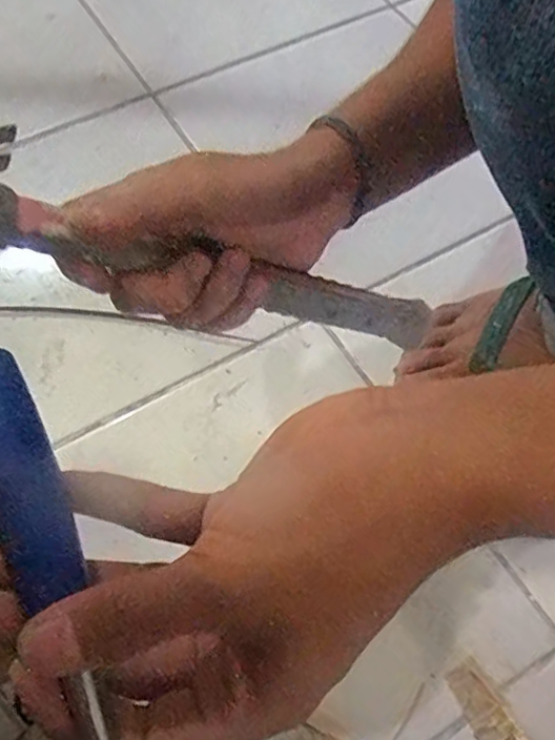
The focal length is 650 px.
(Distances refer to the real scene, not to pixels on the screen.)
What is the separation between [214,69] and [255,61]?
0.04 meters

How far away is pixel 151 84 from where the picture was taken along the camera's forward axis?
2.133 feet

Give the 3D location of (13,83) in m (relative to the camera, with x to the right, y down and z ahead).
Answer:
(-0.260, -0.281, 0.638)

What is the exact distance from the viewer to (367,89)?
35.9 centimetres

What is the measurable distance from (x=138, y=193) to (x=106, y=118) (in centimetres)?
38.7

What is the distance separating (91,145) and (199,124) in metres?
0.10

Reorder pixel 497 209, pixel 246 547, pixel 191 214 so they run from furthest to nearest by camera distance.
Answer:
pixel 497 209, pixel 191 214, pixel 246 547

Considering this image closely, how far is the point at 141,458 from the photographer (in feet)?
1.57

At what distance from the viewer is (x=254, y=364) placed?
52.3 cm

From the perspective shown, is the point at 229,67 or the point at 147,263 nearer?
the point at 147,263

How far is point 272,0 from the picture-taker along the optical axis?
28.59 inches

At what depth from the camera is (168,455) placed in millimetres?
483

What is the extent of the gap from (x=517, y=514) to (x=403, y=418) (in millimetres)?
40

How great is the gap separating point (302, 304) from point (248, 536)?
0.20m

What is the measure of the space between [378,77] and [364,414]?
247 millimetres

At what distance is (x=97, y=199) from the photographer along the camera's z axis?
0.968 ft

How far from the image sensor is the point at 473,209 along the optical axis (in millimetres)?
612

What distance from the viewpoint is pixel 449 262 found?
583mm

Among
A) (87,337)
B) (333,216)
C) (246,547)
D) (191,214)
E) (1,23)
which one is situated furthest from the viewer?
(1,23)

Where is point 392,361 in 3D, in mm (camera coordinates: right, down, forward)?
(92, -7, 528)

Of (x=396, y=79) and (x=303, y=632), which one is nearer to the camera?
(x=303, y=632)

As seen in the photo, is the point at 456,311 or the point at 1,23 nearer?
the point at 456,311

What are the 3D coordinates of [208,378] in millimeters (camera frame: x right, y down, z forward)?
(-55, 7, 515)
